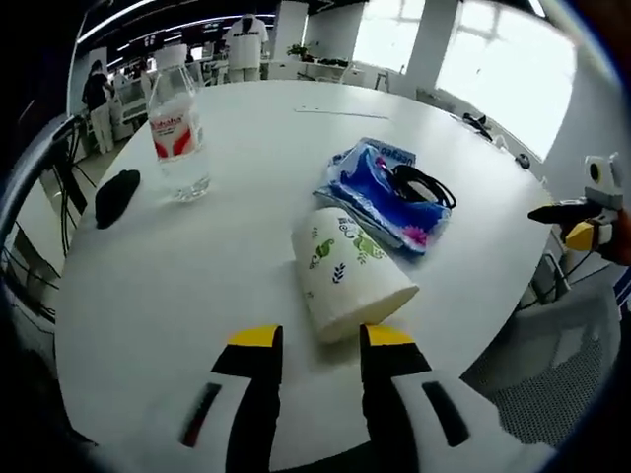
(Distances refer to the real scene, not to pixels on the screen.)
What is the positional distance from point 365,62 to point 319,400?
4688mm

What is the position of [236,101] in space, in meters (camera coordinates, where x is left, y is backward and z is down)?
(0.258, -0.490, -0.402)

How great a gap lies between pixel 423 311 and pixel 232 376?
16.5 cm

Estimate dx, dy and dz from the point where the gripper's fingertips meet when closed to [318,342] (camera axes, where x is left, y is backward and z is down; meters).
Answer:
(0.000, -0.014, 0.029)

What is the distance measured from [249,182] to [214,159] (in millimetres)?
92

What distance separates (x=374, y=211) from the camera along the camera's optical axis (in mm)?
210

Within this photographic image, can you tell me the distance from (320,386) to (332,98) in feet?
2.522

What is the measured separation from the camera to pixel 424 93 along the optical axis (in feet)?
5.807

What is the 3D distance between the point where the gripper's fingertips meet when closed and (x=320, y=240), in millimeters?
47

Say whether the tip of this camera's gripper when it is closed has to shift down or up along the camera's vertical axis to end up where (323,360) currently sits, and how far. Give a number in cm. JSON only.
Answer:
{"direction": "down", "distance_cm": 4.0}

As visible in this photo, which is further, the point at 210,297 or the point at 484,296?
the point at 484,296

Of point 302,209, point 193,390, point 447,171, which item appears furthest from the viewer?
point 447,171

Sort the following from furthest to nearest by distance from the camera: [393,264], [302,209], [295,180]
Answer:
[295,180] > [302,209] > [393,264]

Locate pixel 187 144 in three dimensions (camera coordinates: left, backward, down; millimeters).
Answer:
(128, -153, -86)

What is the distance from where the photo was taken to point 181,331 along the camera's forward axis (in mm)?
121

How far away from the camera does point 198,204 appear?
0.205 m

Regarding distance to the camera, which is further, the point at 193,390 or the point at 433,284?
the point at 433,284

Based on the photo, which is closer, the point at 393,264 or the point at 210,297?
the point at 393,264

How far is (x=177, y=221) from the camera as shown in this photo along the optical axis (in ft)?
0.609

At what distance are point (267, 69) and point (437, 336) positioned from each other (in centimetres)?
327.2

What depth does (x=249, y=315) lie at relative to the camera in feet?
0.468

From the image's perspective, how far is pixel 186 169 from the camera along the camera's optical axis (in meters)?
0.173

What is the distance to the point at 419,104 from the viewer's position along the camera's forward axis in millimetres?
982

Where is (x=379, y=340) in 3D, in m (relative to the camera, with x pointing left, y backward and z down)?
(-0.026, -0.085, 0.049)

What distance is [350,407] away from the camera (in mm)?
108

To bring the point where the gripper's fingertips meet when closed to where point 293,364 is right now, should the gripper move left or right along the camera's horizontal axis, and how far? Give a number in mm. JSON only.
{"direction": "left", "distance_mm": 18}

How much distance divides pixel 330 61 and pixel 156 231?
3759mm
